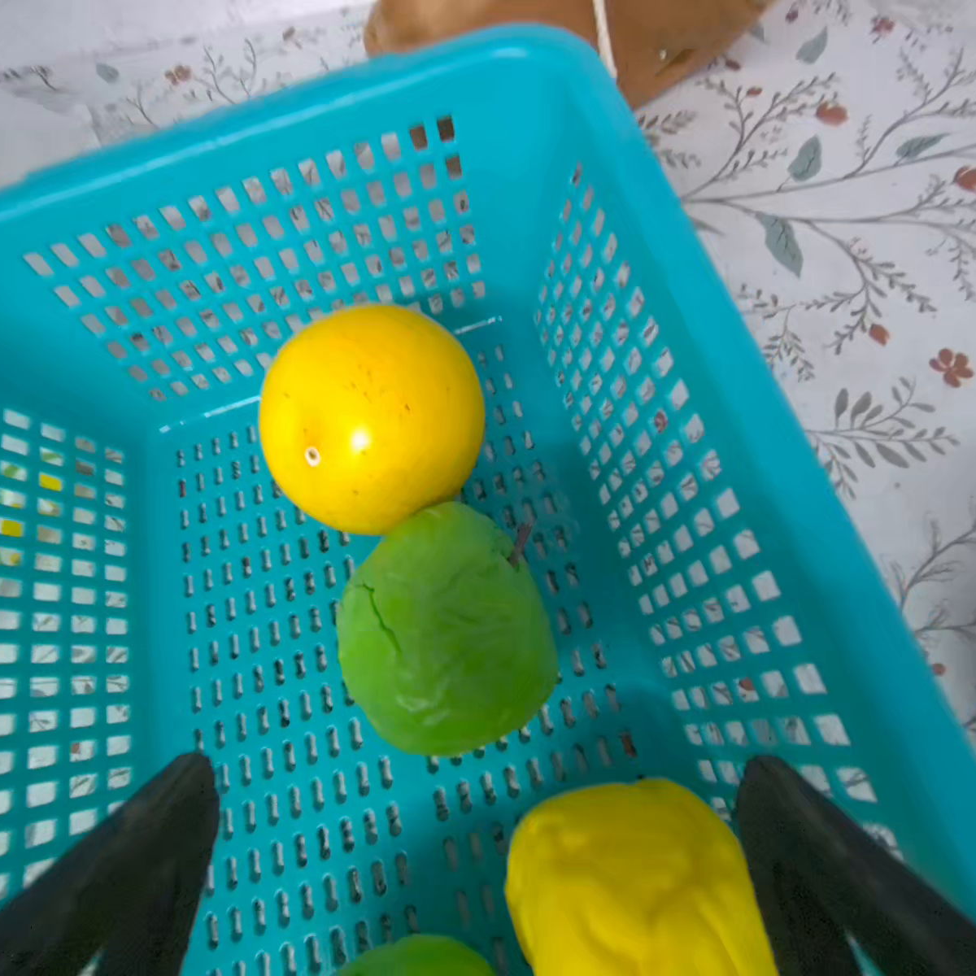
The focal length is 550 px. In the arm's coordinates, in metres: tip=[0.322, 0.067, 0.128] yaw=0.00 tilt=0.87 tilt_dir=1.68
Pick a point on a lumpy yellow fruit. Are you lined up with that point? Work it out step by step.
Lumpy yellow fruit: pixel (635, 878)
Spot straight below the gripper: (522, 754)
Offset right in the picture ≈ 0.032 m
Offset up in the picture ≈ -0.024 m
Picture right, in the arm's axes = (cos(yaw), sin(yaw)) = (cos(0.00), sin(0.00)) = (1.000, 0.000)
Picture up, in the arm's axes = (-sin(yaw), cos(yaw)) = (0.000, 1.000)
Move = offset right * picture right + offset up * picture up = 0.032 * (1.000, 0.000) + (-0.024) * (0.000, 1.000) = (0.032, -0.024) m
New position = tip + move = (0.322, 0.067) + (0.032, -0.024) = (0.354, 0.043) m
Distance to move = sqrt(0.032^2 + (-0.024)^2) = 0.040 m
Lined up (within 0.02 m)? 0.040 >= 0.02, so no
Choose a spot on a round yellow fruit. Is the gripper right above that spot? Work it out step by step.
Round yellow fruit: pixel (371, 418)
Spot straight below the gripper: (522, 754)
Offset right in the picture ≈ -0.049 m
Offset up in the picture ≈ 0.105 m
Picture right, in the arm's axes = (cos(yaw), sin(yaw)) = (cos(0.00), sin(0.00)) = (1.000, 0.000)
Picture up, in the arm's axes = (-sin(yaw), cos(yaw)) = (0.000, 1.000)
Move = offset right * picture right + offset up * picture up = -0.049 * (1.000, 0.000) + 0.105 * (0.000, 1.000) = (-0.049, 0.105) m
New position = tip + move = (0.322, 0.067) + (-0.049, 0.105) = (0.273, 0.172) m
Distance to move = sqrt((-0.049)^2 + 0.105^2) = 0.116 m
Lined up (within 0.02 m)? 0.116 >= 0.02, so no
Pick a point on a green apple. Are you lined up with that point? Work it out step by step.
Green apple: pixel (447, 630)
Spot straight below the gripper: (522, 754)
Offset right in the picture ≈ -0.019 m
Offset up in the picture ≈ 0.035 m
Picture right, in the arm's axes = (cos(yaw), sin(yaw)) = (cos(0.00), sin(0.00)) = (1.000, 0.000)
Picture up, in the arm's axes = (-sin(yaw), cos(yaw)) = (0.000, 1.000)
Move = offset right * picture right + offset up * picture up = -0.019 * (1.000, 0.000) + 0.035 * (0.000, 1.000) = (-0.019, 0.035) m
New position = tip + move = (0.322, 0.067) + (-0.019, 0.035) = (0.303, 0.102) m
Distance to move = sqrt((-0.019)^2 + 0.035^2) = 0.040 m
Lined up (within 0.02 m)? 0.040 >= 0.02, so no
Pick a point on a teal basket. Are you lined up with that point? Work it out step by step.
Teal basket: pixel (212, 126)
Spot straight below the gripper: (522, 754)
Offset right in the picture ≈ -0.097 m
Offset up in the picture ≈ 0.189 m
Picture right, in the arm's axes = (cos(yaw), sin(yaw)) = (cos(0.00), sin(0.00)) = (1.000, 0.000)
Picture up, in the arm's axes = (-sin(yaw), cos(yaw)) = (0.000, 1.000)
Move = offset right * picture right + offset up * picture up = -0.097 * (1.000, 0.000) + 0.189 * (0.000, 1.000) = (-0.097, 0.189) m
New position = tip + move = (0.322, 0.067) + (-0.097, 0.189) = (0.225, 0.256) m
Distance to move = sqrt((-0.097)^2 + 0.189^2) = 0.212 m
Lined up (within 0.02 m)? 0.212 >= 0.02, so no
